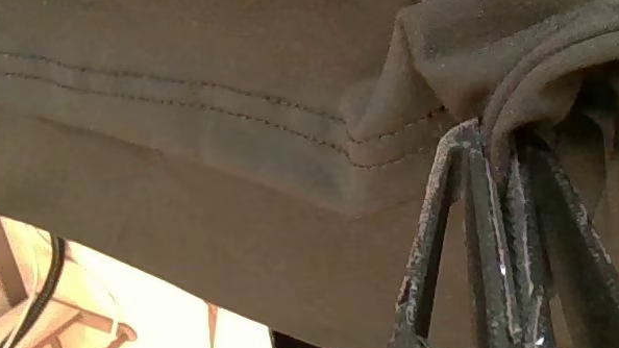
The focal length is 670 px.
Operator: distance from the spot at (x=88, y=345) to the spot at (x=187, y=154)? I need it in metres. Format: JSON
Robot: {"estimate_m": 1.6}
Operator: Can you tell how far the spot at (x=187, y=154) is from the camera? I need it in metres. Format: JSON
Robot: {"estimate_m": 0.2}
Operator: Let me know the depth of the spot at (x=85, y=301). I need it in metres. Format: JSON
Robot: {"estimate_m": 1.6}
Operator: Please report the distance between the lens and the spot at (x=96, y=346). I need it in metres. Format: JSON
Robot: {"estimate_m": 1.7}
